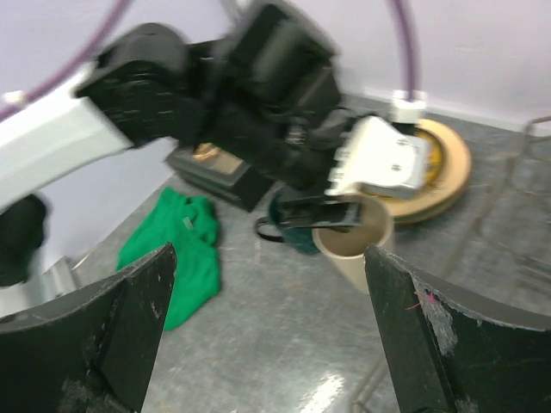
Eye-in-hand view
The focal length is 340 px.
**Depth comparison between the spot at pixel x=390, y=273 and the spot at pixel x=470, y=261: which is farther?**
The spot at pixel x=470, y=261

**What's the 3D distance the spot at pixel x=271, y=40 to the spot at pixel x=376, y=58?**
Approx. 0.512 m

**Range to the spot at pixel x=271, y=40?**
Approx. 0.218 m

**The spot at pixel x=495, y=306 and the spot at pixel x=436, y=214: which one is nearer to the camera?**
The spot at pixel x=495, y=306

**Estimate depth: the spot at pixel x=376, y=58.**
Approx. 0.653 m

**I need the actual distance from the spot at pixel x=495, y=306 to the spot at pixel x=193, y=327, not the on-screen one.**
Approx. 0.525 m

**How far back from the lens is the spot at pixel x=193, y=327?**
Approx. 0.543 m

